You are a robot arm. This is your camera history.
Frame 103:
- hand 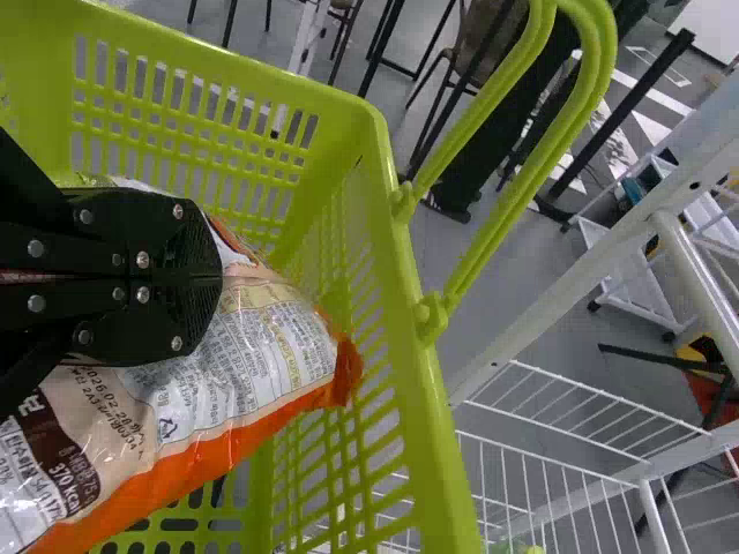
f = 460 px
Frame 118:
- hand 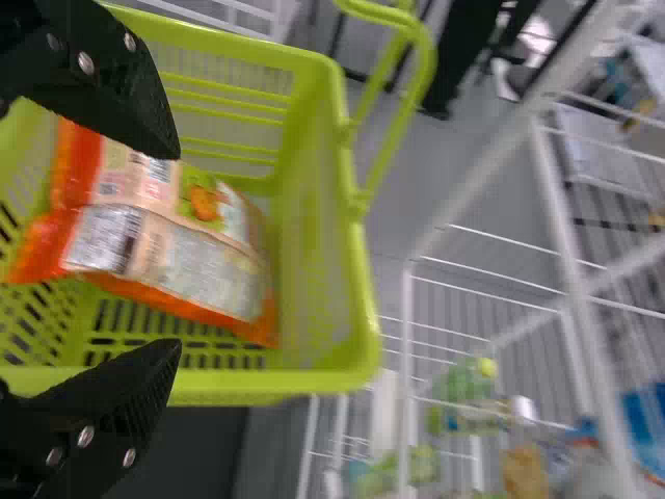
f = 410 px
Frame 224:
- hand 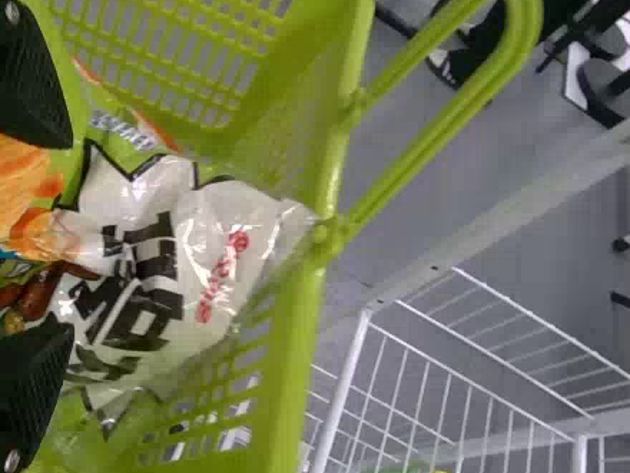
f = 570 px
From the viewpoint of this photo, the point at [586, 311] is 5.6ft away.
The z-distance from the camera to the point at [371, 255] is 4.7ft.
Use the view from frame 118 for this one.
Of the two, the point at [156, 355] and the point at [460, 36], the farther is the point at [460, 36].
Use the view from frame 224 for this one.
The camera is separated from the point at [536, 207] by 1.2ft.
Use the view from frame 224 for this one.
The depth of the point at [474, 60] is 5.8ft.
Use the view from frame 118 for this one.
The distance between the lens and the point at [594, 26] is 0.9ft.
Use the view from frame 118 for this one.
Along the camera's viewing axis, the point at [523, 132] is 1.2ft out.
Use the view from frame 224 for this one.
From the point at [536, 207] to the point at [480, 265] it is 4.2ft.
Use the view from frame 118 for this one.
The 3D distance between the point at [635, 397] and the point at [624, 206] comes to 6.1ft.
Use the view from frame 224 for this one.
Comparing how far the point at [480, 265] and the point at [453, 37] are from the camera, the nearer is the point at [480, 265].
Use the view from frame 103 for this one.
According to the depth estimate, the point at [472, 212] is 6.5ft from the camera.
